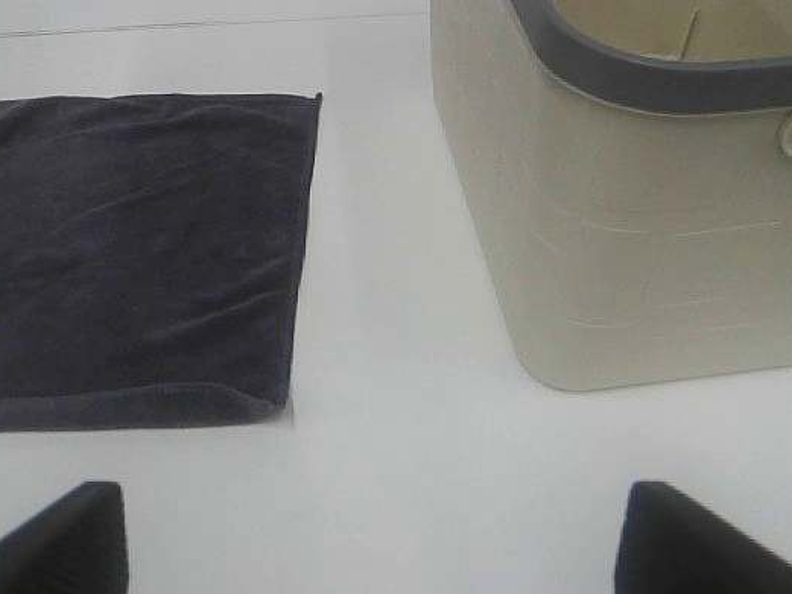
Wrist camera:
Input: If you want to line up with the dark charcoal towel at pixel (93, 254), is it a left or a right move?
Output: Left
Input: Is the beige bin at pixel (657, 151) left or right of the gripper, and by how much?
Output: Right by 4.2 inches
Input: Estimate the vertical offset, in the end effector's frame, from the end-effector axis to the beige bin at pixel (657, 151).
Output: Up by 1.4 inches
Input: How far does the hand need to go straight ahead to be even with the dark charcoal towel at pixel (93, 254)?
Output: Roughly 15.7 inches
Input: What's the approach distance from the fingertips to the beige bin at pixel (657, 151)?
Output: Roughly 7.1 inches
